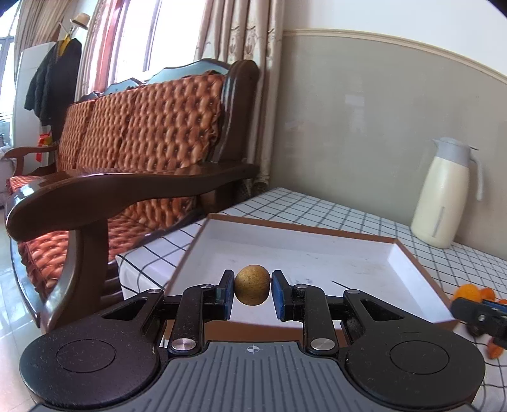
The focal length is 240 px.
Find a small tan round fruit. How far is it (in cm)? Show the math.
Location: (252, 280)
Opposite edges: (252, 265), (252, 305)
Size in the image = 305 − 265 = 40 px
Real size ≈ 2.3 cm
Depth = focal length × real size ÷ size in the image = 240 × 2.3 ÷ 40 = 13.8 cm
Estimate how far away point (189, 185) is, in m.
0.477
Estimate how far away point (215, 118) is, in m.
0.621
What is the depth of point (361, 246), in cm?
36.7
